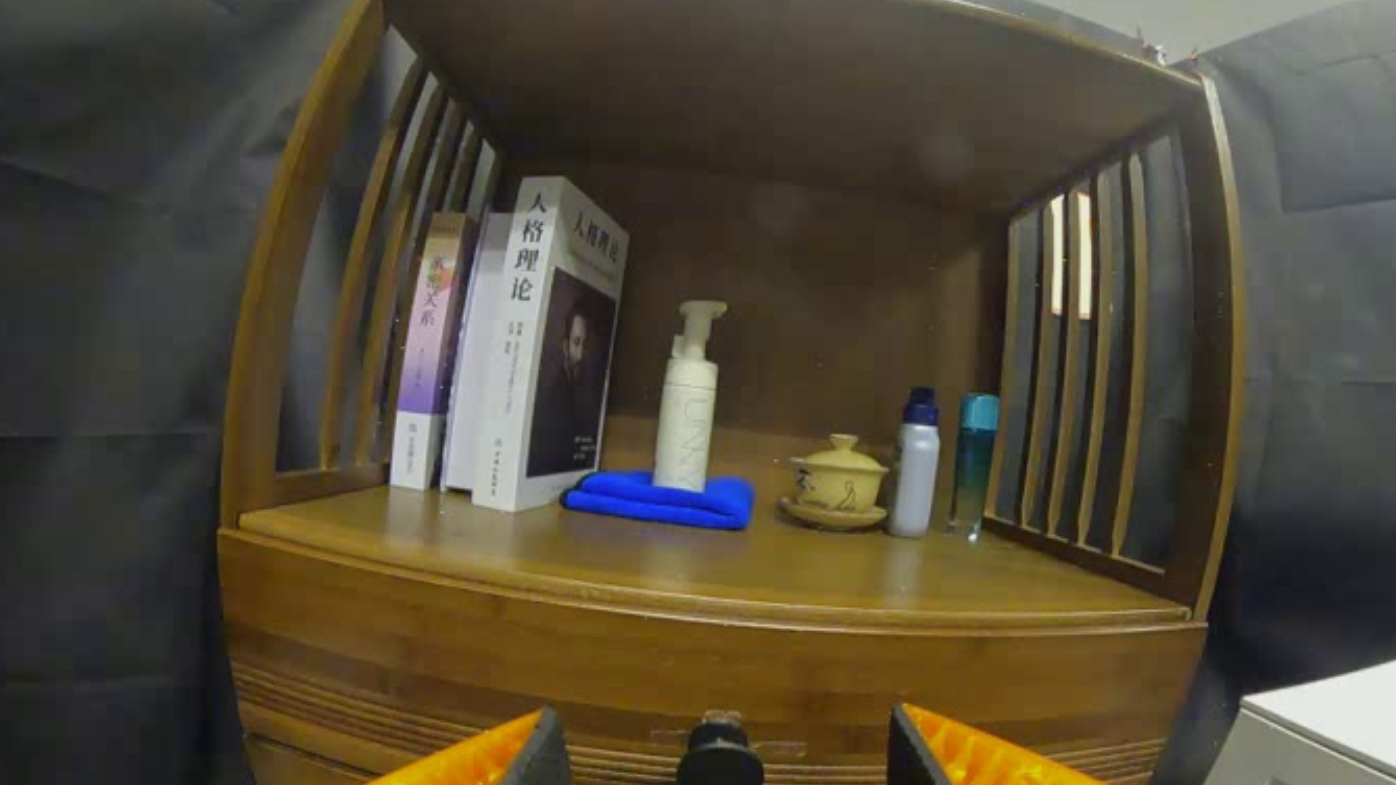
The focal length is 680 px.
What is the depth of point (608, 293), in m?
0.57
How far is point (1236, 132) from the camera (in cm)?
93.8
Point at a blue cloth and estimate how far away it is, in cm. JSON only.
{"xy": [618, 493], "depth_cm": 47.9}
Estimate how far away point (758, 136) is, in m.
0.53
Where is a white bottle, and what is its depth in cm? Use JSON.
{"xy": [693, 374], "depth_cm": 53.0}
